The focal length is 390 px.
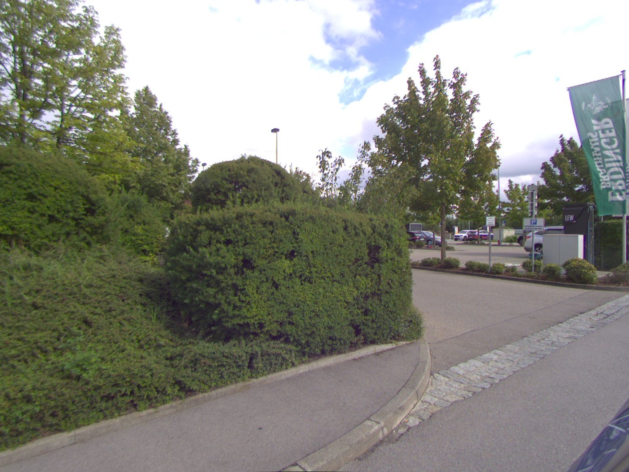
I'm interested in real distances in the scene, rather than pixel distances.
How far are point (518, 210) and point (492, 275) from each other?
100 feet

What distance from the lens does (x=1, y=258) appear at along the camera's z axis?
10.8ft

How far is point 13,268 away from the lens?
3233mm

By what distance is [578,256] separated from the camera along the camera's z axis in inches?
454

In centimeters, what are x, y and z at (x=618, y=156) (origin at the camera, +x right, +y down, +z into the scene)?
(1011, -253, 1315)

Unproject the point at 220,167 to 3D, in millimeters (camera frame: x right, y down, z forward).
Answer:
(-1210, -846, 4997)

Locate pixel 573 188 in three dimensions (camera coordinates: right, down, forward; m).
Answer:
(14.45, -2.52, 22.05)

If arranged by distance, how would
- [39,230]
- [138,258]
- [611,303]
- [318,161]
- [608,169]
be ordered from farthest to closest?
[608,169]
[611,303]
[318,161]
[138,258]
[39,230]

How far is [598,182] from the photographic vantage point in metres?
13.1

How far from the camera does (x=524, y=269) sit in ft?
49.8

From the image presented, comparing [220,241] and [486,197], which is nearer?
[220,241]

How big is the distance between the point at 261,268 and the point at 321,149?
326 cm

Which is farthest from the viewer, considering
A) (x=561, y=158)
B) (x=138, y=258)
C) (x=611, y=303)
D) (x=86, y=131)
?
(x=561, y=158)

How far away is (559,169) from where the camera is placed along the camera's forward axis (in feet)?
77.8

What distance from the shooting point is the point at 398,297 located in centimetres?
881

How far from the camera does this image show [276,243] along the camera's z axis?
11.8 feet

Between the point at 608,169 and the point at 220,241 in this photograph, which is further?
the point at 608,169

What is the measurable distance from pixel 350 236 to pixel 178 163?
65.2ft

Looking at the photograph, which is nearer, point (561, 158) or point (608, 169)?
point (608, 169)

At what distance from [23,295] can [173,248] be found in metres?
1.18

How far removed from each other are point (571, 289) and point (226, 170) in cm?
946

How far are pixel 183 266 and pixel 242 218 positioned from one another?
662 mm

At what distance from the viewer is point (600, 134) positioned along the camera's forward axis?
43.6ft
